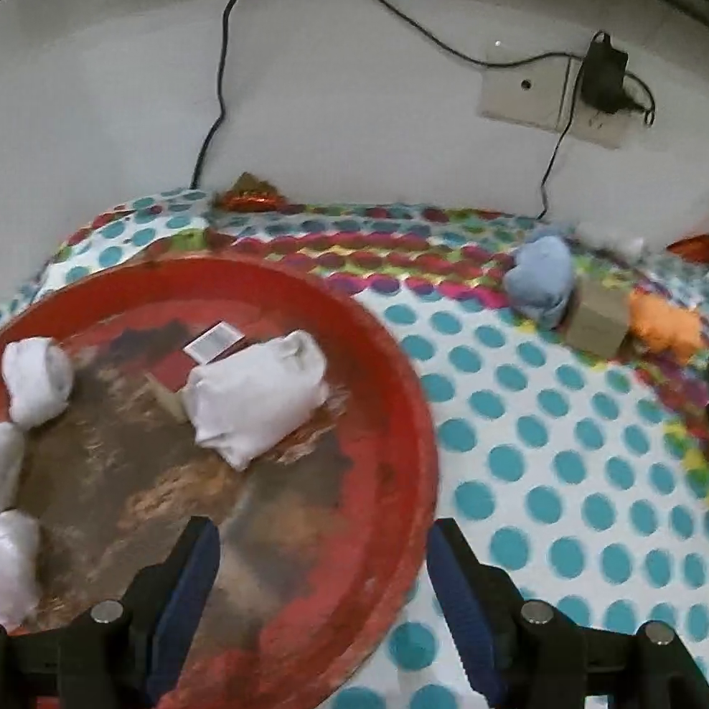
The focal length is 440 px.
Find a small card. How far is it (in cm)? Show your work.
Pixel: (214, 342)
Edges: (191, 359), (234, 327)
Size in the image = √((234 − 191)² + (359 − 327)²) = 54 px
True size ≈ 3.3 cm
Depth = focal length × true size ÷ size in the image = 440 × 3.3 ÷ 54 = 26.9 cm
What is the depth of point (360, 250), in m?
0.376
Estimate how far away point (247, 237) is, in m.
0.380
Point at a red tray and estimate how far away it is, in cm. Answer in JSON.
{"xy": [401, 414], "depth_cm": 23.2}
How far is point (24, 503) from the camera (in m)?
0.222
